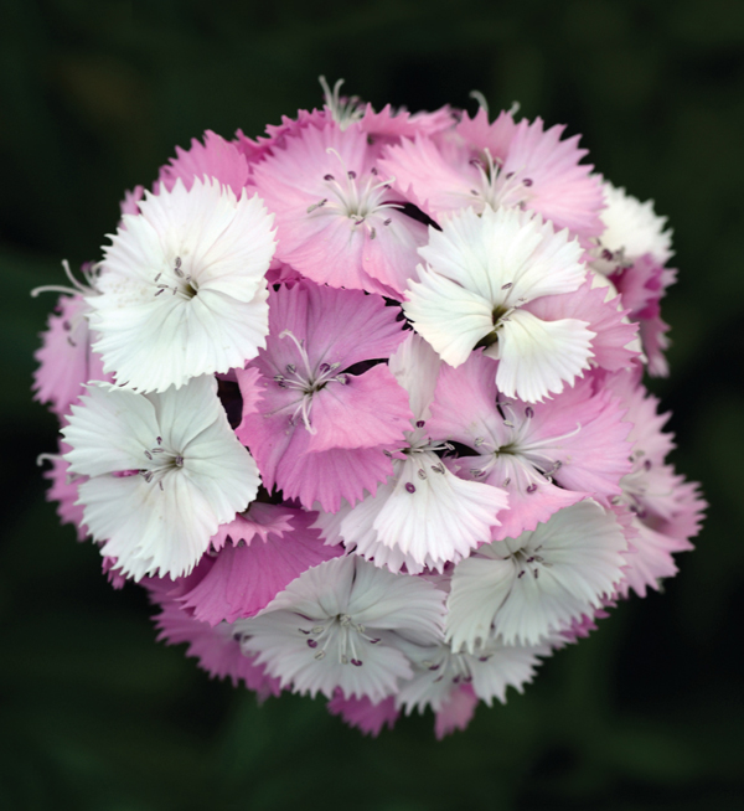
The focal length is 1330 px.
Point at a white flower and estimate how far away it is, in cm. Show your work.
Location: (418, 490)
Edges: (413, 572), (425, 344)
Span in the image = sqrt((425 - 413)**2 + (572 - 344)**2) = 228 px
Actual span ~ 2.7 cm
Distance from the camera = focal length * actual span / span in the image = 1330 * 2.7 / 228 = 15.8 cm
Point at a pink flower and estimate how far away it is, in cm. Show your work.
Location: (326, 396)
Edges: (321, 505), (331, 289)
Span in the image = sqrt((331 - 321)**2 + (505 - 289)**2) = 216 px
Actual span ~ 2.6 cm
Distance from the camera = focal length * actual span / span in the image = 1330 * 2.6 / 216 = 16.0 cm
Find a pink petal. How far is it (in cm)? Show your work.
Location: (256, 569)
Edges: (189, 611), (319, 531)
Span in the image = sqrt((319 - 189)**2 + (611 - 531)**2) = 153 px
Actual span ~ 1.9 cm
Distance from the camera = focal length * actual span / span in the image = 1330 * 1.9 / 153 = 16.5 cm
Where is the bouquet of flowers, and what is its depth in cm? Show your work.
Location: (372, 403)
Edges: (40, 373), (670, 438)
Span in the image = sqrt((670 - 40)**2 + (438 - 373)**2) = 633 px
Actual span ~ 7.9 cm
Distance from the camera = focal length * actual span / span in the image = 1330 * 7.9 / 633 = 16.6 cm
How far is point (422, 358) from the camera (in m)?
0.162
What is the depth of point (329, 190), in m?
0.172
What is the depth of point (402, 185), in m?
0.171
